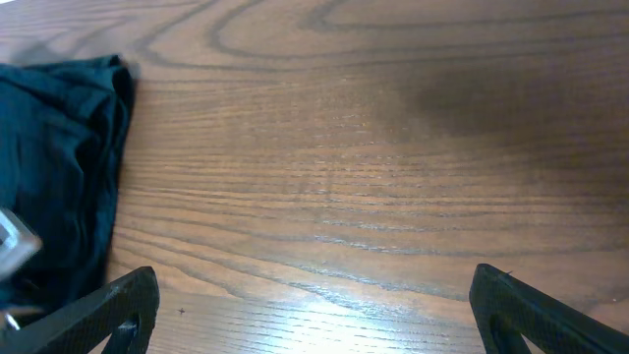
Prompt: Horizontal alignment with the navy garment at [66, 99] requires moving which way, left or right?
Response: left

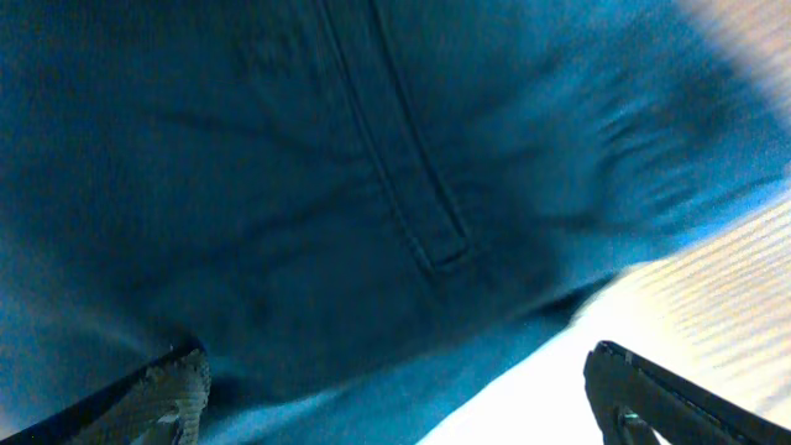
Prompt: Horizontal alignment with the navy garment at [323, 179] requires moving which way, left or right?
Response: left

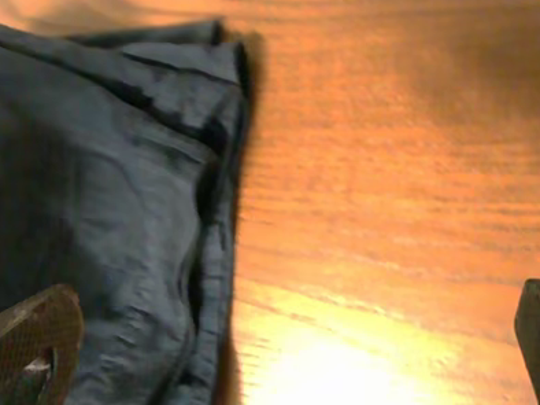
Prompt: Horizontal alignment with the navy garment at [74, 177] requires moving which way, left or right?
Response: left

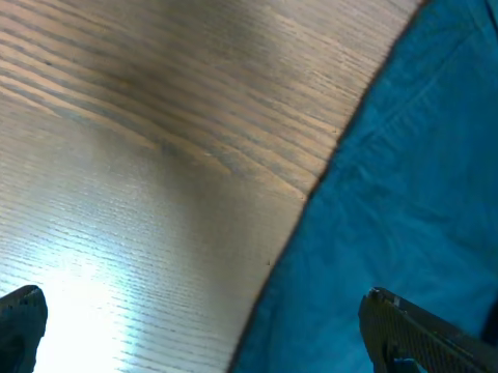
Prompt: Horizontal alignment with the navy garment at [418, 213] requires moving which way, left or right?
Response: right

